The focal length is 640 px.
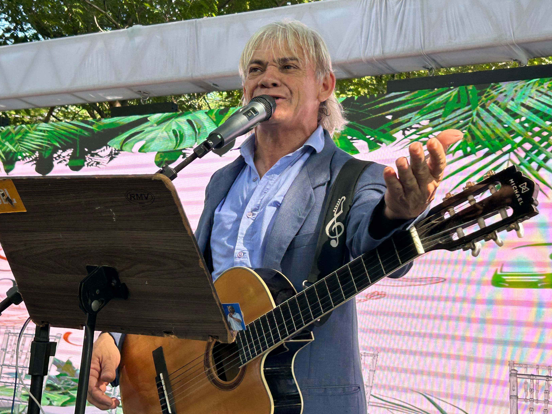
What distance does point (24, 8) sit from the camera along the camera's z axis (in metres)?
7.94

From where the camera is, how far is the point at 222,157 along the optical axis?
4.28 meters

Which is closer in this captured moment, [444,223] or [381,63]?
[444,223]

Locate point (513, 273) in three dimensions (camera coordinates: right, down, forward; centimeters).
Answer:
(130, 37, 347)

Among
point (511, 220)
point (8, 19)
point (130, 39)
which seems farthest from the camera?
point (8, 19)

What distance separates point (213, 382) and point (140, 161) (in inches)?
125

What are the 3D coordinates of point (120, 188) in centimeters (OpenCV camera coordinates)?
(-28, -3, 115)

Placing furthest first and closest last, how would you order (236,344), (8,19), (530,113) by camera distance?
(8,19), (530,113), (236,344)

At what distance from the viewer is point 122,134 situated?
469cm

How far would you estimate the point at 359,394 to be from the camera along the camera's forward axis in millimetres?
1539

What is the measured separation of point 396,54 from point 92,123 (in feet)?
7.73

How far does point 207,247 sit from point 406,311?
2183 millimetres

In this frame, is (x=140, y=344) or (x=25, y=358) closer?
(x=140, y=344)

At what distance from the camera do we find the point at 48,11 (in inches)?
316

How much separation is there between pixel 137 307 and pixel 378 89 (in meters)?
8.31

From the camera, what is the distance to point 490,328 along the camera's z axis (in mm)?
3485

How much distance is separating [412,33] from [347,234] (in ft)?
8.10

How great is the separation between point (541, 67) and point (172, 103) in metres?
2.48

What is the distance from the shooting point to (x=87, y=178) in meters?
1.15

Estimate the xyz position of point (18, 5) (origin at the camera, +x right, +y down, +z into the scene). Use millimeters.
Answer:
(-3158, -2472, 7835)

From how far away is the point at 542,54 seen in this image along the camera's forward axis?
345 cm

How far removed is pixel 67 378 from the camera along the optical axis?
15.1 ft
